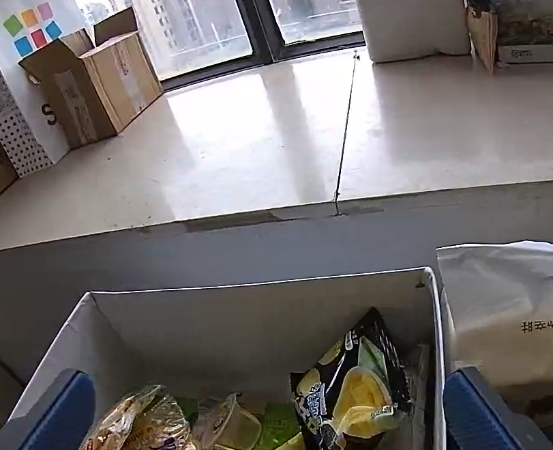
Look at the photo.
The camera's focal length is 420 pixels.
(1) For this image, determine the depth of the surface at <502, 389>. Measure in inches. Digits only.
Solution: 8.5
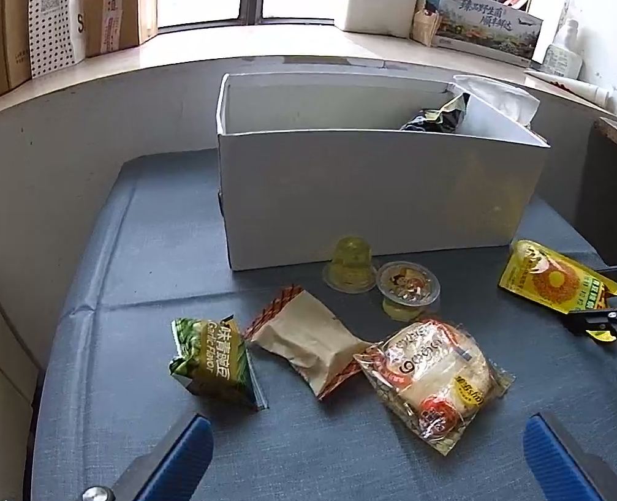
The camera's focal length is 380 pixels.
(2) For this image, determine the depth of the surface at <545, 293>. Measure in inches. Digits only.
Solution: 11.6
